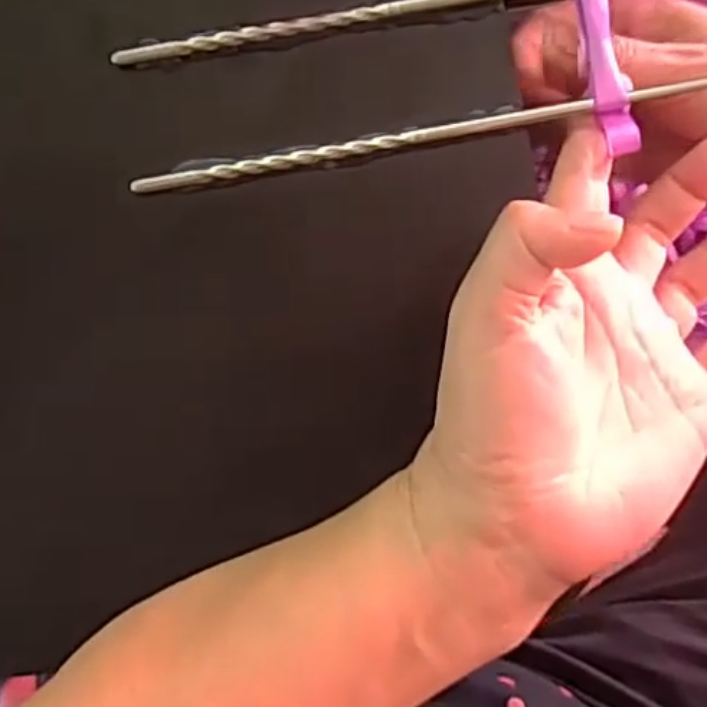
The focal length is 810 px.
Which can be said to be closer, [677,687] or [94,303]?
[94,303]

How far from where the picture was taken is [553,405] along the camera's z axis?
0.240 meters

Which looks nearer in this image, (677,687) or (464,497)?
(464,497)

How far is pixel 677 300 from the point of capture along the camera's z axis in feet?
0.980

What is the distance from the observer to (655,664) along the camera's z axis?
504 millimetres

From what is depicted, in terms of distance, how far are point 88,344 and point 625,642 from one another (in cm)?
34.7

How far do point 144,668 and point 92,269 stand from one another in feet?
0.846

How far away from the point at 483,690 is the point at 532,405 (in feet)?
0.759

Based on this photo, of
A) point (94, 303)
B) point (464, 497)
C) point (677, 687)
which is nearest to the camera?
point (464, 497)

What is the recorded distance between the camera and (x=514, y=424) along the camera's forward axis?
239mm

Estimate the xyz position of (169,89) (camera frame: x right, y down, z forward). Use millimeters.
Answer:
(-117, -168, 486)

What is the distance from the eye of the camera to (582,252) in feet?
0.756

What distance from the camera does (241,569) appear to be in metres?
0.282

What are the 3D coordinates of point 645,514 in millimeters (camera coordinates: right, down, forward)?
(84, 44, 258)

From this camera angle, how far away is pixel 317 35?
0.932ft

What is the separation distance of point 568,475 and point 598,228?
0.237 ft

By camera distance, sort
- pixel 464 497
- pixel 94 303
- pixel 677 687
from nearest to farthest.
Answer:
1. pixel 464 497
2. pixel 94 303
3. pixel 677 687

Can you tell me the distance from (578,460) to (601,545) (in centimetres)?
2.4

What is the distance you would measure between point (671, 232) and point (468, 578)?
13.9 centimetres

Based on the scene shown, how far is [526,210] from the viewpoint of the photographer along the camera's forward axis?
0.235 m

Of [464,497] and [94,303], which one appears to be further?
[94,303]

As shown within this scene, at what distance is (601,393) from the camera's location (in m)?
0.263

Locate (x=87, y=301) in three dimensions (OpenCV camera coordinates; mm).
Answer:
(-153, -32, 453)
